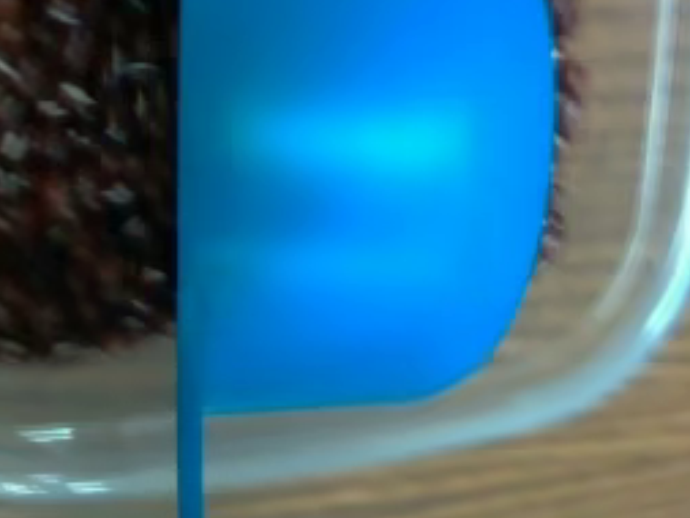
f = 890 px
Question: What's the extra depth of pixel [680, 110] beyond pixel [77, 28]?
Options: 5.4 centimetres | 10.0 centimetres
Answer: 10.0 centimetres

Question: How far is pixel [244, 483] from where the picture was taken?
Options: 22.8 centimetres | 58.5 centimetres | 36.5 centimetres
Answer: 22.8 centimetres

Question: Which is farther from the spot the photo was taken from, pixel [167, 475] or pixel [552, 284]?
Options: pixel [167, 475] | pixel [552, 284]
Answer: pixel [552, 284]

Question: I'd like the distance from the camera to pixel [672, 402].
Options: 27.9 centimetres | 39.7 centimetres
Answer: 27.9 centimetres

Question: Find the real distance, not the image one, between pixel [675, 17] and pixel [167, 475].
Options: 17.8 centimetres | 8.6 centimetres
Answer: 17.8 centimetres

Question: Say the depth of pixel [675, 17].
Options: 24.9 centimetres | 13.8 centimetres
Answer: 24.9 centimetres

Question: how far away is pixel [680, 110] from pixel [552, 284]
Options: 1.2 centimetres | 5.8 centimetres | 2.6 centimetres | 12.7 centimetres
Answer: 5.8 centimetres

